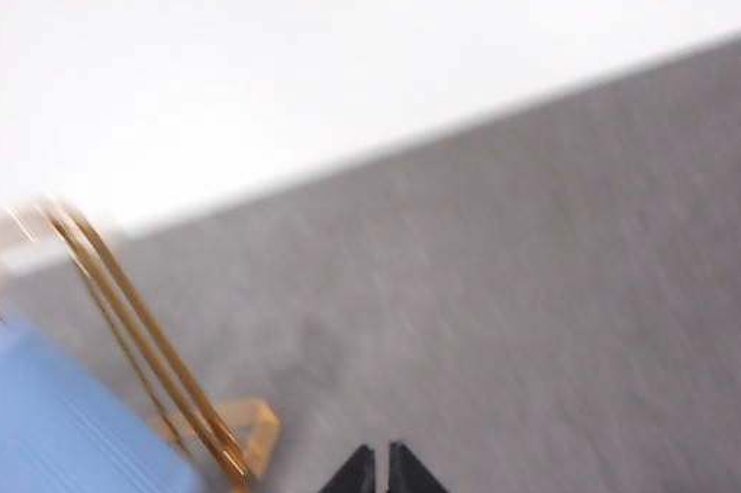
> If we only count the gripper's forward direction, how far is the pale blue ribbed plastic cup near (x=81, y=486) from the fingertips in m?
0.125
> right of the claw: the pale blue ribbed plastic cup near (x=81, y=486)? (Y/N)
N
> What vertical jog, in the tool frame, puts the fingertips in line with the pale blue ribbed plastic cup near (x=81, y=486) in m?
down by 0.095
